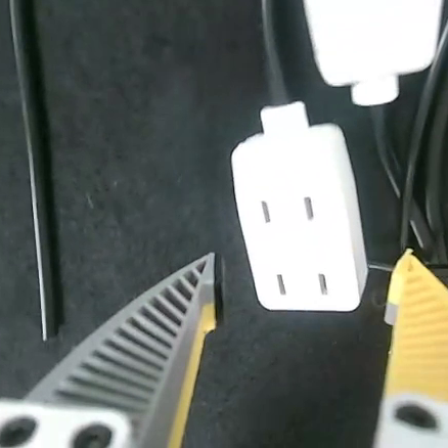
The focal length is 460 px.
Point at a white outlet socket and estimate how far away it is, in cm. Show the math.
Pixel: (298, 203)
Edges: (283, 106), (313, 310)
Size in pixels = √((313 - 283)² + (310 - 106)²) = 206 px
Actual size ≈ 5.7 cm
Distance from the camera = focal length × actual size / size in pixels = 460 × 5.7 / 206 = 12.7 cm
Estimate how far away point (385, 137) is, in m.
0.14
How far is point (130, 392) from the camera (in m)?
0.08
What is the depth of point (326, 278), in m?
0.13
